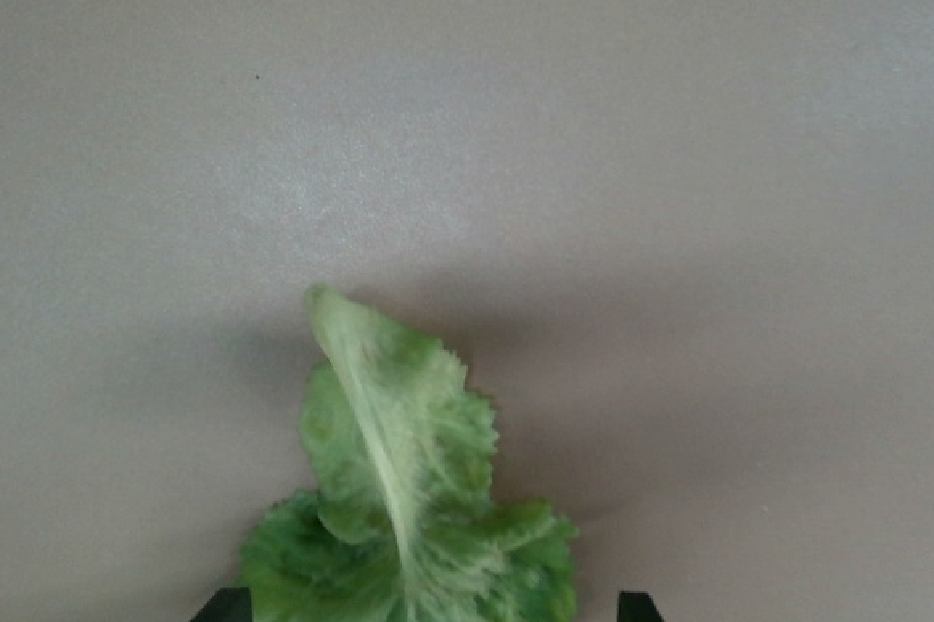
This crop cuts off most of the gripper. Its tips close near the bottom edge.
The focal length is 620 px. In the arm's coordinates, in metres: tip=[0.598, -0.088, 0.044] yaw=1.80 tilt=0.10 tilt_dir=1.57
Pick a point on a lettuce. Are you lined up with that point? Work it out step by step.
Lettuce: at (410, 597)
Where the gripper would land: (436, 553)
Gap right in the image ≈ -0.009 m
Gap up in the image ≈ -0.014 m
Image right, in the arm's axes = (cos(yaw), sin(yaw)) = (cos(1.80), sin(1.80)) = (-0.227, 0.974)
Image up, in the arm's axes = (-sin(yaw), cos(yaw)) = (-0.974, -0.227)
Move = gap right × image right + gap up × image up = -0.009 × (-0.227, 0.974) + (-0.014) × (-0.974, -0.227) = (0.016, -0.006) m
New position = tip + move = (0.598, -0.088) + (0.016, -0.006) = (0.614, -0.094) m
Length of the move = √(0.016² + (-0.006)²) = 0.017 m
Lined up (within 0.02 m)? 0.017 < 0.02, so yes
